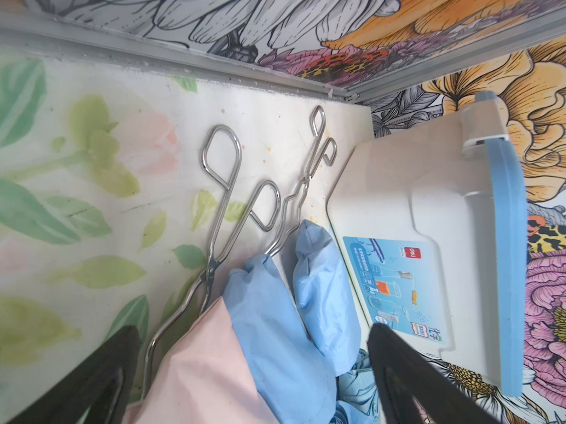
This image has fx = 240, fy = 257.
Input: Say whether the arm needs to shift left or right to align with the pink sleeve located at (195, 366).
Output: Left
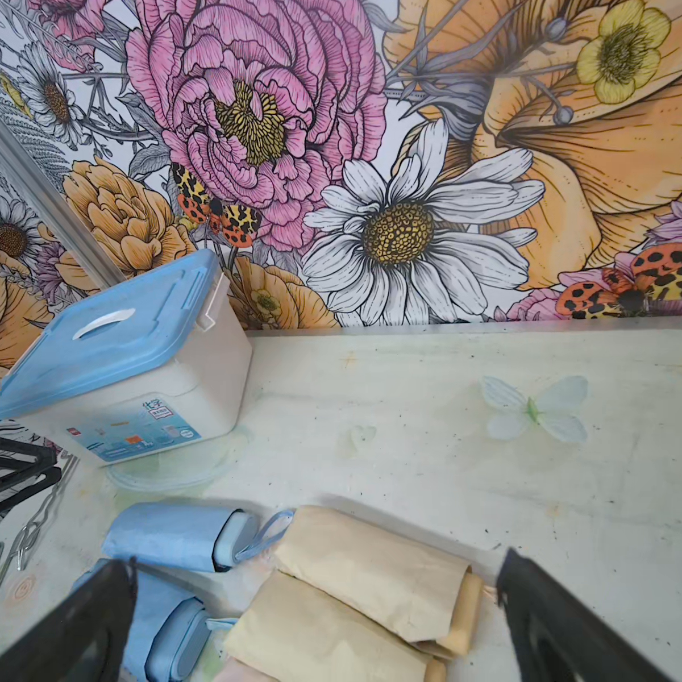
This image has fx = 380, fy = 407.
Input: Say whether the arm needs to shift left or right to align with the cream umbrella handle located at (469, 595).
Output: Right
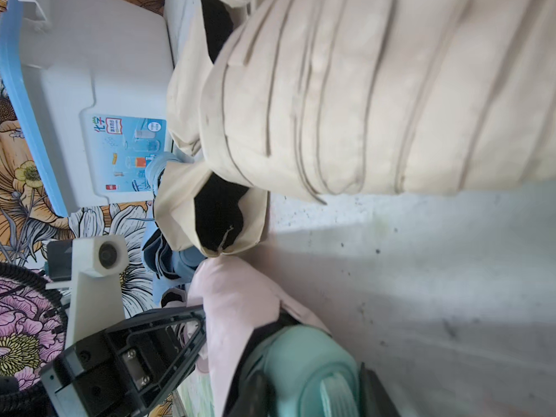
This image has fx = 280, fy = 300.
Input: Say whether the arm needs to shift left or right to align with the pleated cream umbrella located at (377, 91).
Output: Right
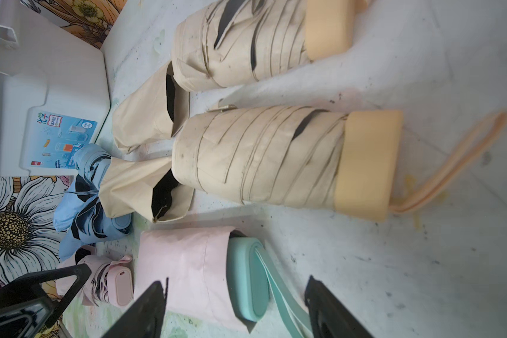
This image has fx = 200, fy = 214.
Input: Say whether the arm needs to shift left or right to align with the pink umbrella located at (105, 279).
Output: Left
